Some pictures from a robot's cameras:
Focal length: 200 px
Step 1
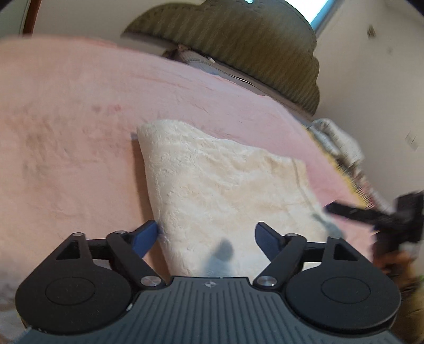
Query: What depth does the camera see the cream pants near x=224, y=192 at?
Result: 0.7 ft
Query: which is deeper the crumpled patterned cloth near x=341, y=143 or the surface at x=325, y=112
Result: The surface at x=325, y=112
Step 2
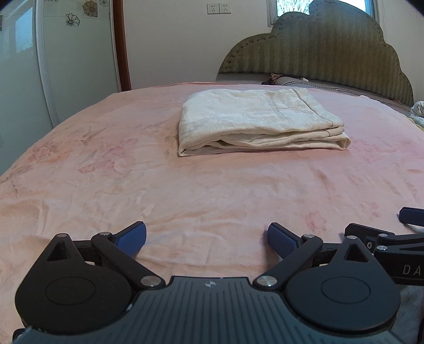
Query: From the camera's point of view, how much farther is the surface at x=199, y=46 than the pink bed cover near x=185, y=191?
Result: 3.6 ft
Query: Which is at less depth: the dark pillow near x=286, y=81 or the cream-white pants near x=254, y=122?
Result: The cream-white pants
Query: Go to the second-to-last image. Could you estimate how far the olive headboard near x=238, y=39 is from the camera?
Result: 4.3 ft
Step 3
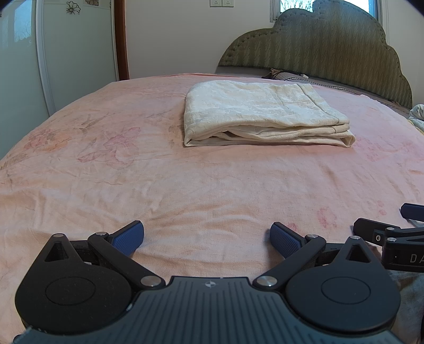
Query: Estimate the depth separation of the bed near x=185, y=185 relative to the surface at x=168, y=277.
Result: 0.2 ft
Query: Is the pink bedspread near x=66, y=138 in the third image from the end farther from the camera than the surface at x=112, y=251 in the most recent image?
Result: Yes
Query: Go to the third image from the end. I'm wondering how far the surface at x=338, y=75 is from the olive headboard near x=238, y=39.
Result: 4.6 ft
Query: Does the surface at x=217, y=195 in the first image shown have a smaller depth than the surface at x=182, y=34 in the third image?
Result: Yes
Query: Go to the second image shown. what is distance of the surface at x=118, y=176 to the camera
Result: 0.7 ft
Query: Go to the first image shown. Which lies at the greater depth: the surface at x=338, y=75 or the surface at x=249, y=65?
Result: The surface at x=338, y=75
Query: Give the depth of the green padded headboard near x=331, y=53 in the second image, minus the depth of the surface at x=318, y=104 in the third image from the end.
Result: -2.9 ft
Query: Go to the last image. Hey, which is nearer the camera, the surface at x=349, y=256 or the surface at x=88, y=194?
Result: The surface at x=349, y=256
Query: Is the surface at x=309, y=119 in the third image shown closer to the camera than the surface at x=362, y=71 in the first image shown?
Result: Yes
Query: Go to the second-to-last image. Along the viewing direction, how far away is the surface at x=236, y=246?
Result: 0.4 ft
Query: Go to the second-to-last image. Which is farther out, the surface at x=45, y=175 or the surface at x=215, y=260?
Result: The surface at x=45, y=175
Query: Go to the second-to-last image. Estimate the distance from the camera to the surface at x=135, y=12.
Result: 3.6 ft
